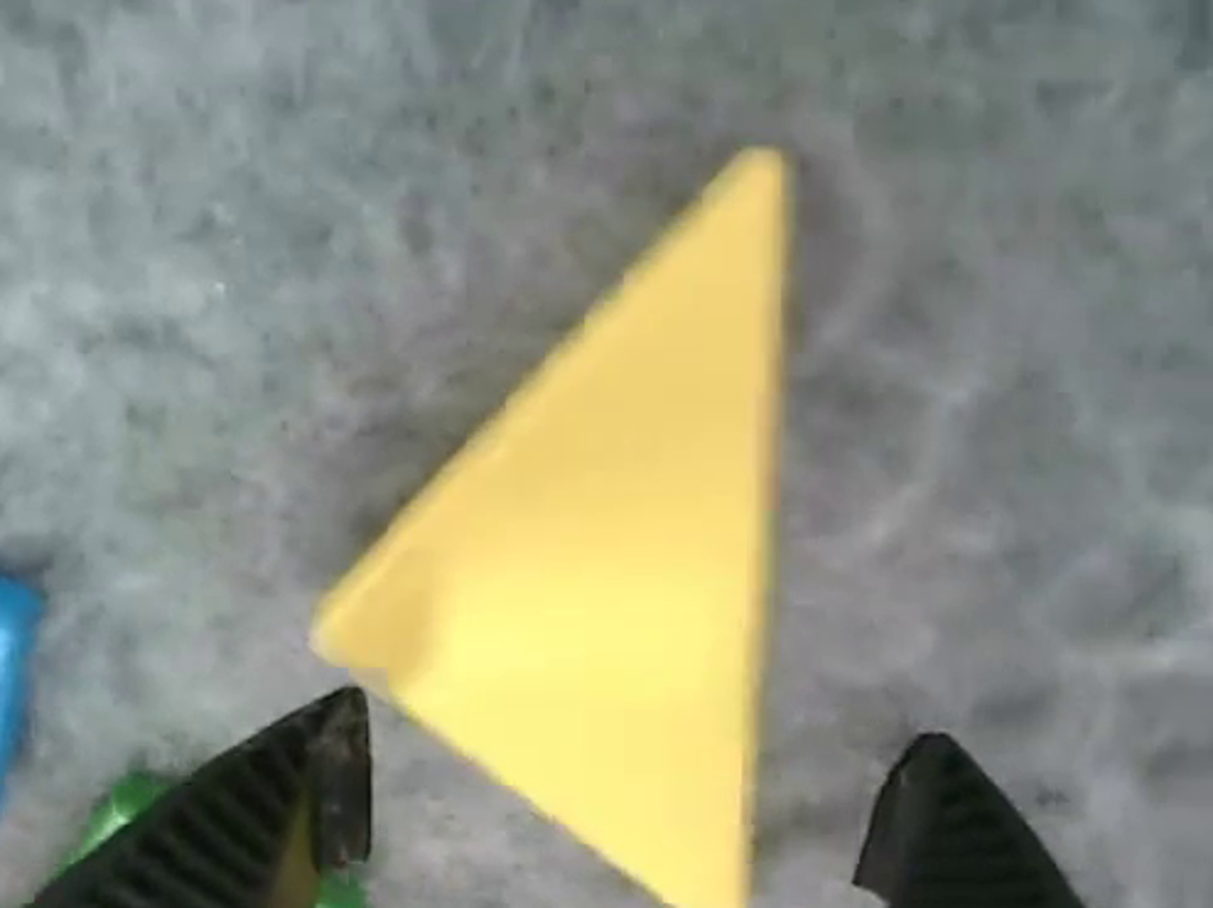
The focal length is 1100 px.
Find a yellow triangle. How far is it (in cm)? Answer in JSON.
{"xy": [556, 609], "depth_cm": 12.0}
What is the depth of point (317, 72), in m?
0.11
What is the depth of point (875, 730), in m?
0.14
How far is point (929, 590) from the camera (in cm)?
12.7
